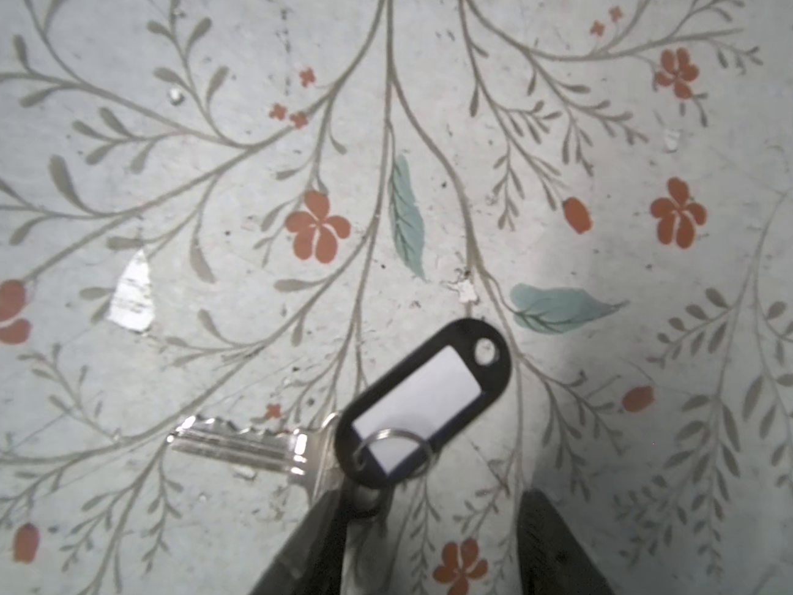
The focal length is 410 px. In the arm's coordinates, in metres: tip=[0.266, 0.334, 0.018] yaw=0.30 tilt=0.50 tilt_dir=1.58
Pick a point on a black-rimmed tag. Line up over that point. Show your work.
Black-rimmed tag: pixel (420, 404)
Spot straight below the gripper: (423, 491)
Error right in the image ~ -0.001 m
Error up in the image ~ 0.021 m
Image right, in the arm's axes = (cos(yaw), sin(yaw)) = (cos(0.30), sin(0.30)) = (0.955, 0.296)
Image up, in the arm's axes = (-sin(yaw), cos(yaw)) = (-0.296, 0.955)
Move = error right * image right + error up * image up = -0.001 * (0.955, 0.296) + 0.021 * (-0.296, 0.955) = (-0.007, 0.020) m
Goal = tip + move = (0.266, 0.334) + (-0.007, 0.020) = (0.259, 0.354) m
Distance to move = sqrt((-0.007)**2 + 0.020**2) = 0.021 m
Lined up to begin with (within 0.02 m)? 0.021 >= 0.02, so no
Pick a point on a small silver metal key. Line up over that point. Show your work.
Small silver metal key: pixel (294, 452)
Spot straight below the gripper: (423, 491)
Error right in the image ~ -0.031 m
Error up in the image ~ 0.011 m
Image right, in the arm's axes = (cos(yaw), sin(yaw)) = (cos(0.30), sin(0.30)) = (0.955, 0.296)
Image up, in the arm's axes = (-sin(yaw), cos(yaw)) = (-0.296, 0.955)
Move = error right * image right + error up * image up = -0.031 * (0.955, 0.296) + 0.011 * (-0.296, 0.955) = (-0.033, 0.001) m
Goal = tip + move = (0.266, 0.334) + (-0.033, 0.001) = (0.233, 0.335) m
Distance to move = sqrt((-0.033)**2 + 0.001**2) = 0.033 m
Lined up to begin with (within 0.02 m)? 0.033 >= 0.02, so no
